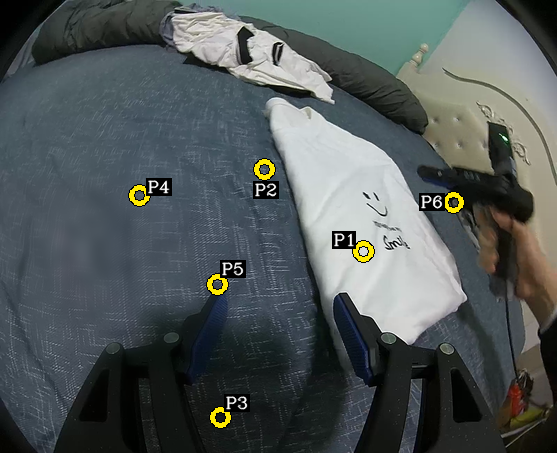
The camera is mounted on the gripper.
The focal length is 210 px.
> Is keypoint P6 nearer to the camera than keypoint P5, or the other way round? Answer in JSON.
{"estimate": "keypoint P5"}
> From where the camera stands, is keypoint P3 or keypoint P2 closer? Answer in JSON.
{"estimate": "keypoint P3"}
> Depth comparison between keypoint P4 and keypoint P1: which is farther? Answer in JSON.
{"estimate": "keypoint P1"}
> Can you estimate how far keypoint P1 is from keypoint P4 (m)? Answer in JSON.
{"estimate_m": 0.181}
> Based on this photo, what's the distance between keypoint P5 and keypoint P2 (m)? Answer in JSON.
{"estimate_m": 0.121}
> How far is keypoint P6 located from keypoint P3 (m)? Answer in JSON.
{"estimate_m": 0.698}
